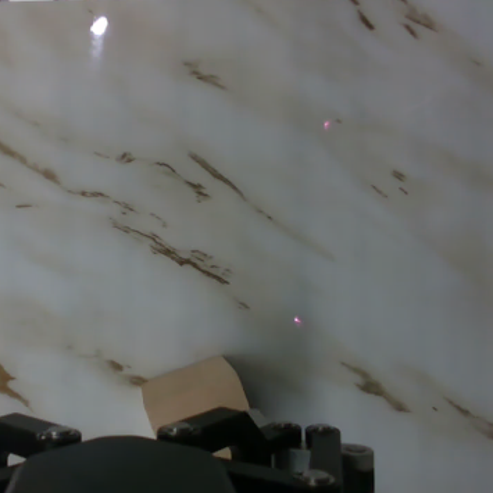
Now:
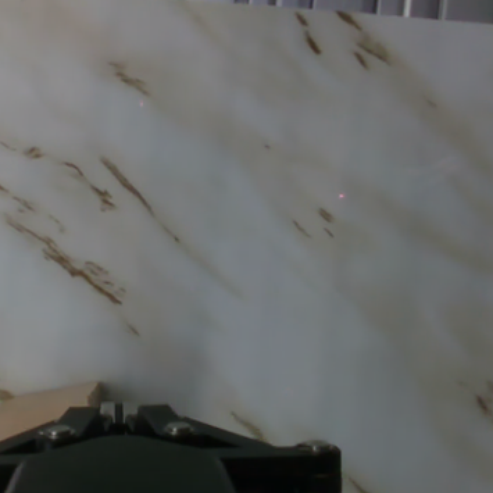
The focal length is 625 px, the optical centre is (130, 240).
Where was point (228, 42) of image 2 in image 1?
[290, 29]
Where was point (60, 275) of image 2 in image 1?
[169, 267]
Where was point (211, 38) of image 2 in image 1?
[274, 27]
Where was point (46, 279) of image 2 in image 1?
[158, 272]
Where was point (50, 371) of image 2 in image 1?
[175, 353]
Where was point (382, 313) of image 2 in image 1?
[458, 255]
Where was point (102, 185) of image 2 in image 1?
[194, 178]
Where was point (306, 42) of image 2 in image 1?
[359, 20]
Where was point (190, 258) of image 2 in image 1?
[285, 233]
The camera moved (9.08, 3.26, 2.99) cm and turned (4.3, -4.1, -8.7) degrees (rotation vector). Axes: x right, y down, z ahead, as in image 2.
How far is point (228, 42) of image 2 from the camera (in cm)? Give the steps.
In image 1: (290, 29)
Lens distortion: small
Without the rotation = (290, 29) rotated by (-4.3, 4.1, 8.7) degrees = (361, 106)
Disparity in x = 361 - 228 = 133 px
Pixels from centre = 361 - 130 = 231 px
Depth = (focal length * move right - pixels from centre * move ahead) / disparity = (625 * 9.08 - 231 * 2.99) / 133 = (5675 - 690.69) / 133 = 4984.31 / 133 = 37.5 cm
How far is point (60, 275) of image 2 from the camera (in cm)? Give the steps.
In image 1: (169, 267)
Lens distortion: small
Without the rotation = (169, 267) rotated by (-4.3, 4.1, 8.7) degrees = (206, 324)
Disparity in x = 206 - 60 = 146 px
Pixels from centre = 206 - 130 = 76 px
Depth = (focal length * move right - pixels from centre * move ahead) / disparity = (625 * 9.08 - 76 * 2.99) / 146 = (5675 - 227.24) / 146 = 5447.76 / 146 = 37.3 cm
